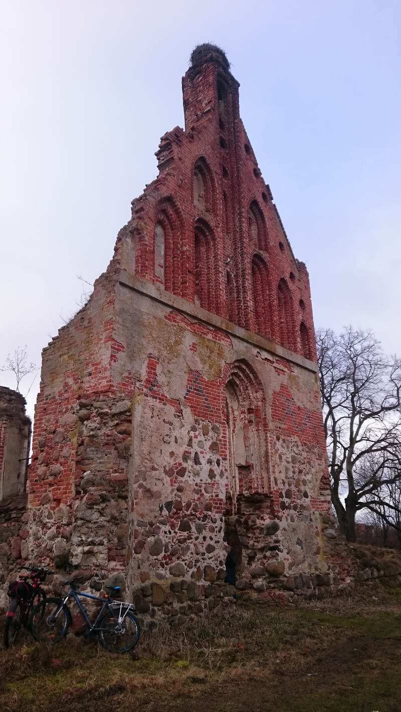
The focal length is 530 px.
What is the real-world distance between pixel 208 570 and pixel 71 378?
4.26 m

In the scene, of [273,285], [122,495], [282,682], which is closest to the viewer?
[282,682]

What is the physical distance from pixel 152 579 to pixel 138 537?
73cm

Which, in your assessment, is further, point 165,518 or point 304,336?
point 304,336

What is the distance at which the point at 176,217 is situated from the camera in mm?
11906

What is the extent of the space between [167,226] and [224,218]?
2.74 metres

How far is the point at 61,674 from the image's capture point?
232 inches

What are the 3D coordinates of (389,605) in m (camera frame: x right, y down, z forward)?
(3.97, 5.23, 11.12)

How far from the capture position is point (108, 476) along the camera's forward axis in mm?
8125

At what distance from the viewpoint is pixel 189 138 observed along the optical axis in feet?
43.0

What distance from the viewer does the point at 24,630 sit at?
7.26 metres

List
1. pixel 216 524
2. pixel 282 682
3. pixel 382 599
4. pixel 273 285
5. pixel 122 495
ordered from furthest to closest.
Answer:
pixel 273 285 → pixel 382 599 → pixel 216 524 → pixel 122 495 → pixel 282 682

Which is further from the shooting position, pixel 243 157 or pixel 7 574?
pixel 243 157

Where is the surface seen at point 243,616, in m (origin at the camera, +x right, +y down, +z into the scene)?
(0.74, 4.52, 9.18)

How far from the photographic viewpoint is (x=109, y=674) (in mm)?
5895

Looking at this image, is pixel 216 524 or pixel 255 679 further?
pixel 216 524

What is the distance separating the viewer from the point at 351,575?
12922 millimetres

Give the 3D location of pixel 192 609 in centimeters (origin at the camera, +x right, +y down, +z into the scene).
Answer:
(-13, 433, 902)

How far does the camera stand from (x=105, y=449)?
8.31 meters

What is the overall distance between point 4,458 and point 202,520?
5.44 meters

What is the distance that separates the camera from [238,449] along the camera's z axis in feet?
40.0

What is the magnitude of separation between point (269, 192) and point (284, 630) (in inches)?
485

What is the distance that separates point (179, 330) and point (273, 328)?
423 centimetres
